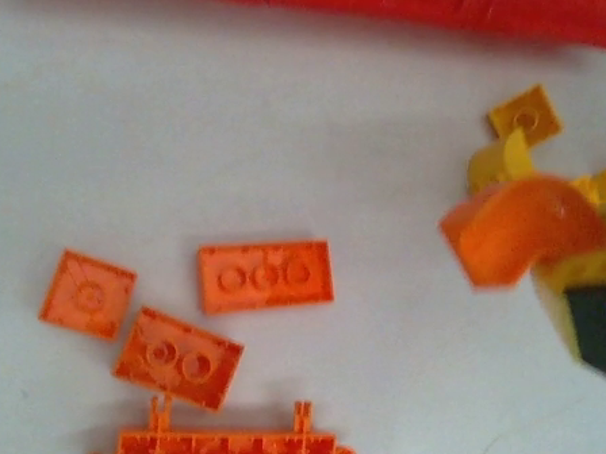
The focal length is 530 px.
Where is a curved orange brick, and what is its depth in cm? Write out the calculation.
Location: (525, 222)
Edge pixels: (508, 184), (538, 261)
Size in the image = √((538 - 508)² + (261 - 184)²) = 83 px
Real size ≈ 3.2 cm
Depth = focal length × real size / size in the image = 530 × 3.2 / 83 = 20.4 cm
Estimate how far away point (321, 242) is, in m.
0.26
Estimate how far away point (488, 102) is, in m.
0.33
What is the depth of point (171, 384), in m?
0.22
